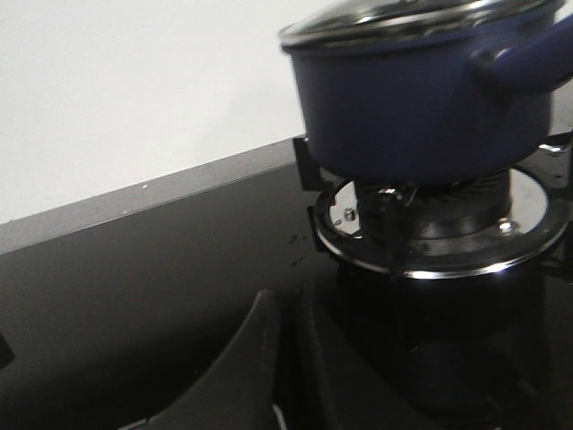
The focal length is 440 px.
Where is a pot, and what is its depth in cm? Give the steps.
Location: (423, 91)
Edge pixels: (299, 92), (550, 92)
Apparent size = 550 - 299 = 251 px
Real size ~ 13.4 cm
Distance from the camera = focal length * real size / apparent size = 440 * 13.4 / 251 = 23.5 cm
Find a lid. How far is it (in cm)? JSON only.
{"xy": [431, 20], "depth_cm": 20.6}
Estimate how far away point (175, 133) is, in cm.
53.1
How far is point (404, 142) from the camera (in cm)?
24.2
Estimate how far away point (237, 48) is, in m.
0.512
